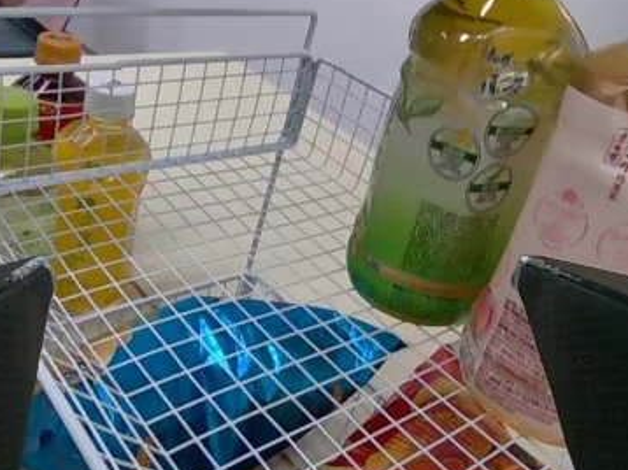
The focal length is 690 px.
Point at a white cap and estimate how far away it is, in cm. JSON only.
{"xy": [111, 99], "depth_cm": 39.7}
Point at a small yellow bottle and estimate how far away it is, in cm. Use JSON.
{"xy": [99, 207], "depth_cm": 41.0}
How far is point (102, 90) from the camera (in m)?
0.395
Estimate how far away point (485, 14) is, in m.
0.210
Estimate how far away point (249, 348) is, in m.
0.303
